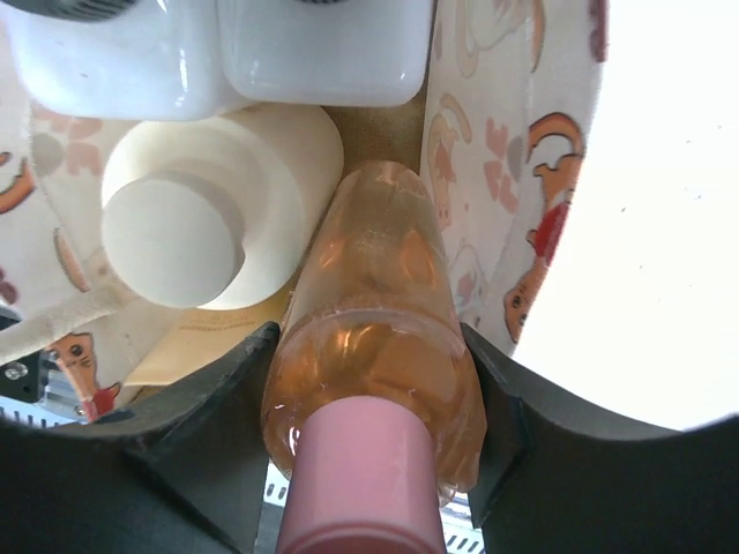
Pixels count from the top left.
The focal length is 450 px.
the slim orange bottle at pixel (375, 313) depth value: 10.6 cm
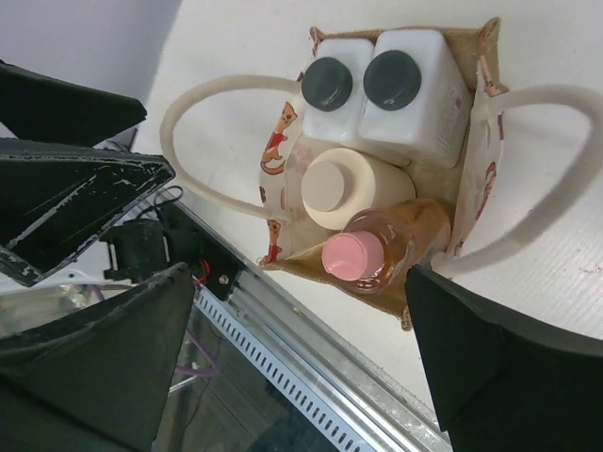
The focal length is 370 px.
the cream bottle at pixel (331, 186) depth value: 28.4 cm
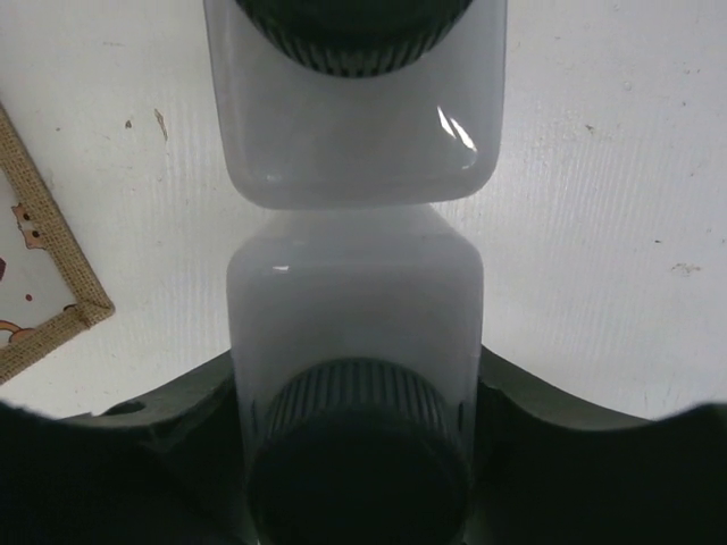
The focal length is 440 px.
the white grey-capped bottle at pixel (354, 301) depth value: 7.6 cm
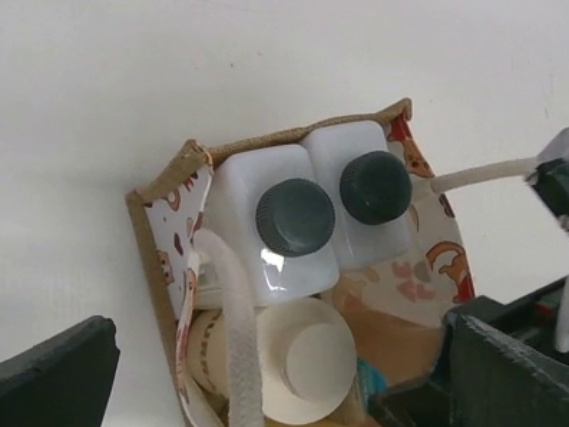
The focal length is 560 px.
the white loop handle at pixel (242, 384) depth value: 16.9 cm
